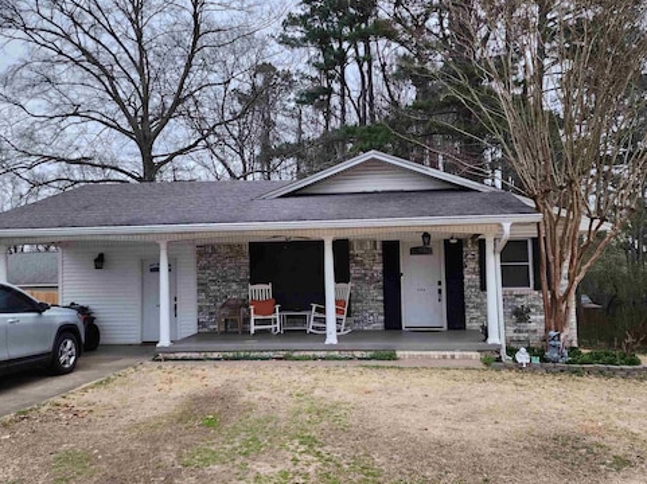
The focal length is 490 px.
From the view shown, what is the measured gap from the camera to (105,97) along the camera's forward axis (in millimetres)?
20461

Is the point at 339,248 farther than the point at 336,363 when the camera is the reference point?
Yes

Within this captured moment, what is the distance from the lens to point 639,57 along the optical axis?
27.2 ft

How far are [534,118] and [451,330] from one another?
447cm

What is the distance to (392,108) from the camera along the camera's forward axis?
17496 mm

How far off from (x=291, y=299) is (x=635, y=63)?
7.70 meters

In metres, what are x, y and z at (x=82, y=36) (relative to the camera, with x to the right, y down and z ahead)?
(-9.76, -8.31, 20.06)

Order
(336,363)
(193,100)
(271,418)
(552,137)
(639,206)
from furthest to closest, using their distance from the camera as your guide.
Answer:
(193,100) > (639,206) > (552,137) > (336,363) > (271,418)

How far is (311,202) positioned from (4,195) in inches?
673

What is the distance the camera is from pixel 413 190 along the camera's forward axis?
10463mm

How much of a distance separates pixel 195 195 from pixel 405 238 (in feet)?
15.5

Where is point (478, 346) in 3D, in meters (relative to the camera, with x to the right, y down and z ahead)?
(2.67, 1.80, 8.52)

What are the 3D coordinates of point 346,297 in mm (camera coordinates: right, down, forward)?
(471, 1146, 10153)

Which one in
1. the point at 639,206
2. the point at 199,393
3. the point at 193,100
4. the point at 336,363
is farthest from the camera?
the point at 193,100

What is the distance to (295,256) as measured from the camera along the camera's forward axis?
1068 cm

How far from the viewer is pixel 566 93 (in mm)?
8508

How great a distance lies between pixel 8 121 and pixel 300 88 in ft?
36.9

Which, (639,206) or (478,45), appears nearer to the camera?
(478,45)

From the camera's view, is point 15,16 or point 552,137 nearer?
point 552,137

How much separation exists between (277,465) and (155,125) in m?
19.4

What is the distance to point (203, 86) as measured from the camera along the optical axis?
20706 millimetres

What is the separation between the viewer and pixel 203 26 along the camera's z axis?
2082 cm

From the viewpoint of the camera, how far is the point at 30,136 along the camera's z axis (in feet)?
62.1
